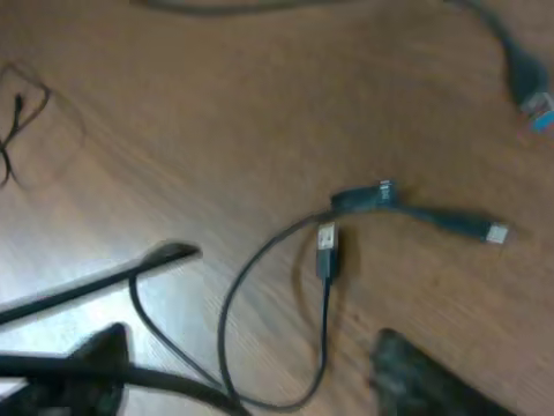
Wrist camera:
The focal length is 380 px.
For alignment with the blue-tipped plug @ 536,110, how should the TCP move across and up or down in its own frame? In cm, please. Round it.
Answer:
The gripper should go 14 cm to the right and 4 cm up.
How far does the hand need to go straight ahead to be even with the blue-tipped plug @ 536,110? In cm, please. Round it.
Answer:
I'd say 11 cm.
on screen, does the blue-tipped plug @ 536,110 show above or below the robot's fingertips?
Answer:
The blue-tipped plug @ 536,110 appears above the robot's fingertips in the picture.
